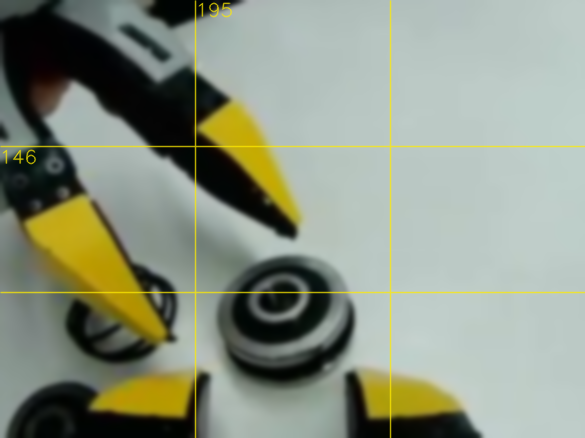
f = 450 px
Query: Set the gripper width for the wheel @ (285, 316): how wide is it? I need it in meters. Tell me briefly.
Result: 0.040 m or so.
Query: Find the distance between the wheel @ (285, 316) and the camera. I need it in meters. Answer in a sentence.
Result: I'd say 0.128 m.
